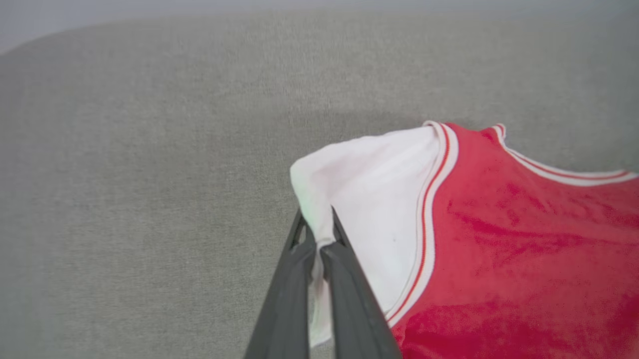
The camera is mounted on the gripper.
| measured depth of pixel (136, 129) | 0.22m |
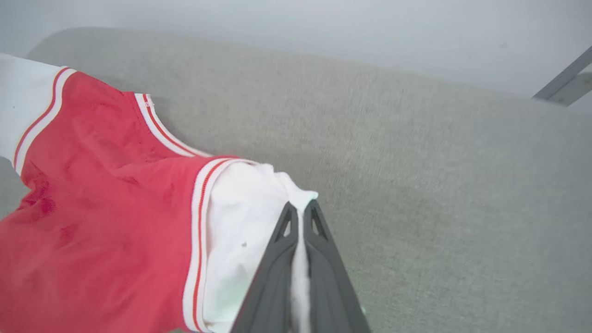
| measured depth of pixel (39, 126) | 0.27m |
